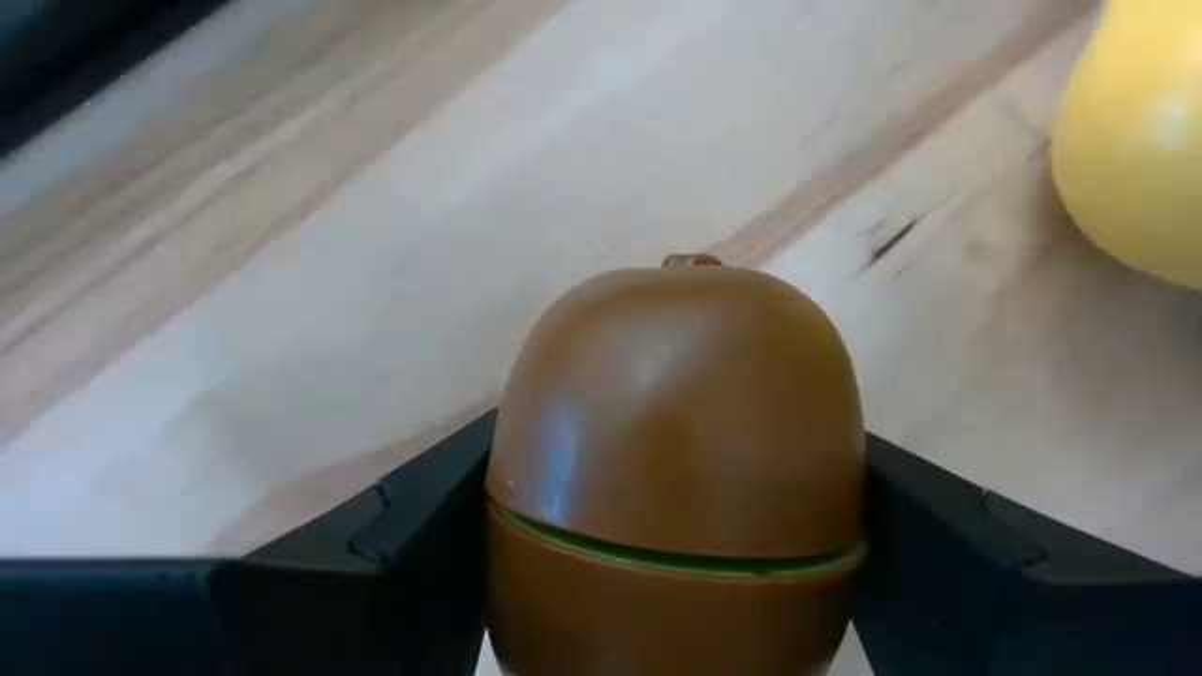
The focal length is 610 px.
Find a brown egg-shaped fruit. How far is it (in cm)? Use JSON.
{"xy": [678, 444], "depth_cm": 7.1}
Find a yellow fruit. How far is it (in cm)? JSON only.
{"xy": [1129, 128], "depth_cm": 9.7}
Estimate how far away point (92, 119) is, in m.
0.104
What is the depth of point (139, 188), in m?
0.105
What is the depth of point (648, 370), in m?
0.073
